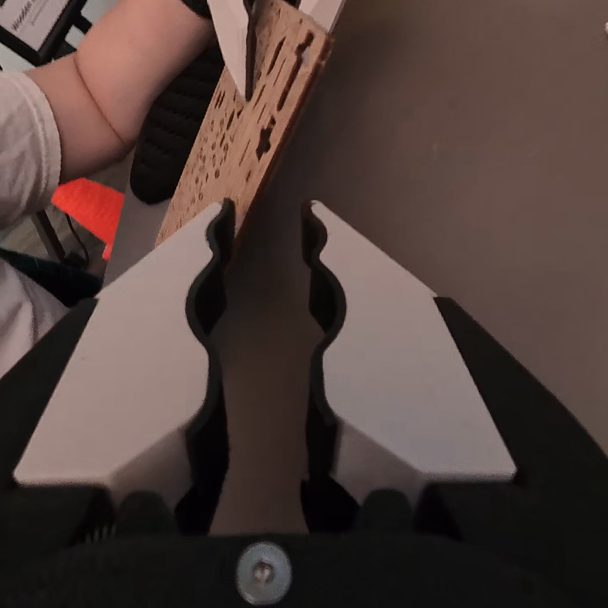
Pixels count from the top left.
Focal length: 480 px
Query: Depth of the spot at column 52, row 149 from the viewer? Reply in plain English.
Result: As far as I can tell, the spot at column 52, row 149 is 0.372 m from the camera.
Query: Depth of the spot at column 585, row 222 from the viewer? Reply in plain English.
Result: As far as I can tell, the spot at column 585, row 222 is 0.157 m from the camera.
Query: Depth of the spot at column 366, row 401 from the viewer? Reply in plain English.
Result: As far as I can tell, the spot at column 366, row 401 is 0.077 m from the camera.
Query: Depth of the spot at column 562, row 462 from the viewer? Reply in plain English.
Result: As far as I can tell, the spot at column 562, row 462 is 0.071 m from the camera.
